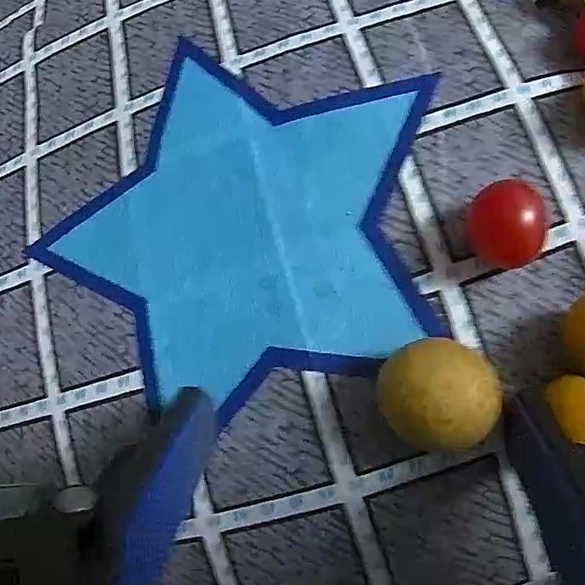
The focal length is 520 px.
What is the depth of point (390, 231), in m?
0.13
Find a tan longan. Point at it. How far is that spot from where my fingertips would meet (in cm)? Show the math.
Where the fingertips would meet: pixel (357, 392), depth ≈ 13.1 cm
Tan longan: pixel (439, 394), depth ≈ 10.0 cm
Forward = object depth − fingertip depth = 10.0 − 13.1 = -3.1 cm
Right of the fingertips ≈ 1.6 cm
Down from the fingertips ≈ -0.8 cm
Total distance = √(forward² + right² + down²) = √((-3.1)² + 1.6² + (-0.8)²) = 3.6 cm
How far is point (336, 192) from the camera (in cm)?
13.6
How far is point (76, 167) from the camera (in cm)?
14.7
